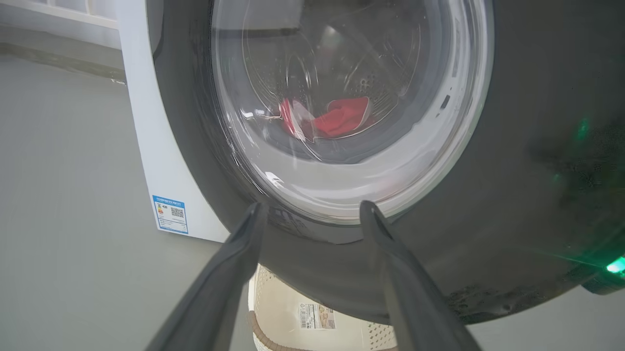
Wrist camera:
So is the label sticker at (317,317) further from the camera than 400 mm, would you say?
yes

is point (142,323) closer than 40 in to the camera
yes

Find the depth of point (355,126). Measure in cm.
Its depth is about 44.3 cm.

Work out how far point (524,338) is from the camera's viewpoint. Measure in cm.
Roughly 57.1 cm.

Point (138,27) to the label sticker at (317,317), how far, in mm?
Somewhere around 586 mm.

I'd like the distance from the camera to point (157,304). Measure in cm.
That's 44.5 cm.

